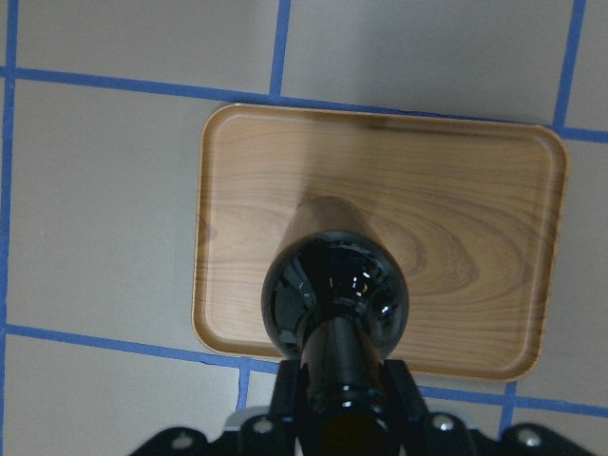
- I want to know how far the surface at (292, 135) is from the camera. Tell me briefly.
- I'd estimate 0.384m.
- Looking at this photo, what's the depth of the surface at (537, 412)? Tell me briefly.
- It's about 0.403m away.
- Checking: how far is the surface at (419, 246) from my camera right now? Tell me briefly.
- It's 0.389m away.
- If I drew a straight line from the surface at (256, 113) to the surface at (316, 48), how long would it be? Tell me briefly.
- Roughly 0.075m.
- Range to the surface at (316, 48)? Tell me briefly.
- The camera is 0.377m from the surface at (316, 48).
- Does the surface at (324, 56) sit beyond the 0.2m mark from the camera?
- yes
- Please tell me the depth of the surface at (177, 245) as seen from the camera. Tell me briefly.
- Roughly 0.403m.
